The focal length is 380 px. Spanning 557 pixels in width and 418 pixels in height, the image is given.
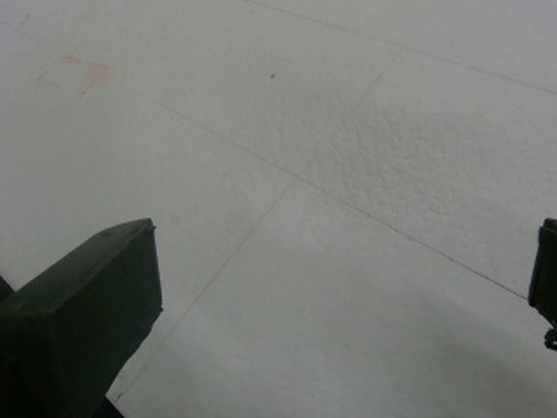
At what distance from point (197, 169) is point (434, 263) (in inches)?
4.47

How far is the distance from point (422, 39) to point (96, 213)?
7.24 inches

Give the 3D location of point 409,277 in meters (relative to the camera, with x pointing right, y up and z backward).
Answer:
(0.048, -0.025, -0.134)

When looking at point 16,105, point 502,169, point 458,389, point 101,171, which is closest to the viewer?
point 458,389

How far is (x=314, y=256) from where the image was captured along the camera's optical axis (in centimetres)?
14.7

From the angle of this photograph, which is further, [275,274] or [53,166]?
[53,166]

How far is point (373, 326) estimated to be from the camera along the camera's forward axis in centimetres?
12.9

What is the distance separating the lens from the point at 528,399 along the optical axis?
108 mm

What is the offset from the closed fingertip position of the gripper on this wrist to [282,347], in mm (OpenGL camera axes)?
(-16, -42, -22)

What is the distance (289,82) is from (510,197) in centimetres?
11.9

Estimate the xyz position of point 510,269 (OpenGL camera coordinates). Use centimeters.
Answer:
(8.2, -2.1, -12.7)

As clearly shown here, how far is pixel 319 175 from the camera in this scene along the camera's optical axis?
0.165 m

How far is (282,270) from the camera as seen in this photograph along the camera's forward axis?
0.148 metres

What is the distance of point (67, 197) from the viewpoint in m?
0.194

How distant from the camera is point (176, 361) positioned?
141mm

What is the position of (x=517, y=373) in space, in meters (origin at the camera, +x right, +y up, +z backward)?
(0.075, -0.052, -0.112)

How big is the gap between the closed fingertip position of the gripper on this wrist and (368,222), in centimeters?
4.2

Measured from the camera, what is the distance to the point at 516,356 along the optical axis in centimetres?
11.4

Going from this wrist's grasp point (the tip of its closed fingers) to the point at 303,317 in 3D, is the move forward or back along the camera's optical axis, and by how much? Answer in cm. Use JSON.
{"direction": "forward", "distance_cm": 2.6}

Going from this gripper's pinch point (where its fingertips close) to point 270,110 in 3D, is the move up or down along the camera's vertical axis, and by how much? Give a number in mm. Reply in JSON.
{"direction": "up", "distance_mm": 56}

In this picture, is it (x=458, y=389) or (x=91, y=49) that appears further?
(x=91, y=49)

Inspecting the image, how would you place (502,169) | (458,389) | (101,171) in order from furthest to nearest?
(101,171)
(502,169)
(458,389)

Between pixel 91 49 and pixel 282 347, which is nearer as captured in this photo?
pixel 282 347

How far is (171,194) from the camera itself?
0.179 m

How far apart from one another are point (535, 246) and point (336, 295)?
74 millimetres

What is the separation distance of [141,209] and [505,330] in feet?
0.508

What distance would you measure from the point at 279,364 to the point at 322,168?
0.082m
